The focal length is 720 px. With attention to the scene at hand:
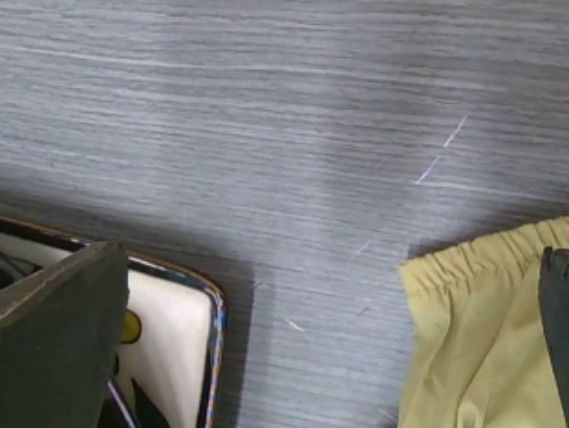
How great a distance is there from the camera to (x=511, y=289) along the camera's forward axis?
0.674 ft

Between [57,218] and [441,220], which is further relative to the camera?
[57,218]

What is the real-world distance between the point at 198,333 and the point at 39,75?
0.11 m

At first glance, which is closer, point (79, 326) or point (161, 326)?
point (79, 326)

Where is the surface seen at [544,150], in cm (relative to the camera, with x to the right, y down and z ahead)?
(8.0, -1.9, 21.3)

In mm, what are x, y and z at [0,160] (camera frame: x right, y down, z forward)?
(-109, -21, 286)

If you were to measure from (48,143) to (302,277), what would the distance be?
0.11 m

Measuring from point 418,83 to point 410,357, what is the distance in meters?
0.09

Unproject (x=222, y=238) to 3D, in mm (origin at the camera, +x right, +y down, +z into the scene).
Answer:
(-22, 9, 258)

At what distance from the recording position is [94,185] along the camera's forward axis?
0.895 ft

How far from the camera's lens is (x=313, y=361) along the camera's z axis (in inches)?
10.05

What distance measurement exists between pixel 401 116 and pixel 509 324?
73 mm

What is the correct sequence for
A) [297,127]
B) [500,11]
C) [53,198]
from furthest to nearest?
1. [53,198]
2. [297,127]
3. [500,11]

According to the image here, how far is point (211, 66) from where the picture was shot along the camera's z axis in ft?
0.81

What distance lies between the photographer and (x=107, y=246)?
14.6 centimetres

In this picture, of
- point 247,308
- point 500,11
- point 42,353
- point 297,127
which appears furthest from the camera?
point 247,308

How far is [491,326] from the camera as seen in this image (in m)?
0.20

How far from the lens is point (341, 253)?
24.4 cm

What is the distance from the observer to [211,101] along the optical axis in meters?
0.25

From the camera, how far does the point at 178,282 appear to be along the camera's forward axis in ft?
0.81

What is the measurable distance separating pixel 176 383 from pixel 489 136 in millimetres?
137

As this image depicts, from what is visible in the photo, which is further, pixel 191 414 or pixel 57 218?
pixel 57 218
